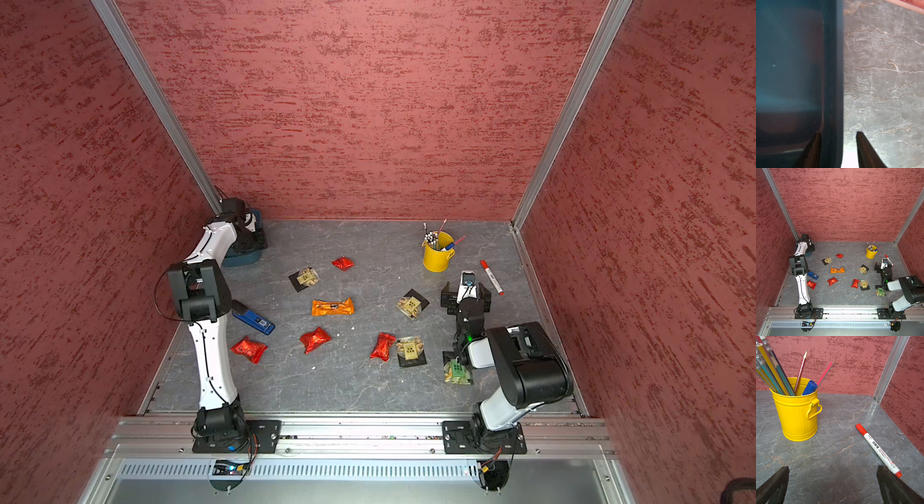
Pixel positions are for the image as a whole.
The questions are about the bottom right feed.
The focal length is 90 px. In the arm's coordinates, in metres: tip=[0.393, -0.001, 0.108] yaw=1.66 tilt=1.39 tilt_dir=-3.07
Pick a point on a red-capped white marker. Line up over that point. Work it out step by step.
Red-capped white marker: pixel (878, 450)
Going straight down, the gripper lands at: (828, 503)
Offset right in the picture ≈ 0.116 m
Offset up in the picture ≈ 0.089 m
Picture right, in the arm's axes = (cos(yaw), sin(yaw)) = (cos(1.66), sin(1.66)) = (-0.089, 0.996)
Picture up, in the arm's axes = (-sin(yaw), cos(yaw)) = (-0.996, -0.089)
Move = offset right · picture right + offset up · picture up = 0.116 · (-0.089, 0.996) + 0.089 · (-0.996, -0.089) = (-0.099, 0.108) m
Target = tip + move = (0.393, -0.001) + (-0.099, 0.108) = (0.294, 0.107) m
Distance to move = √((-0.099)² + 0.108²) = 0.147 m
Lined up before the move (within 0.02 m)? 0.147 ≥ 0.02, so no
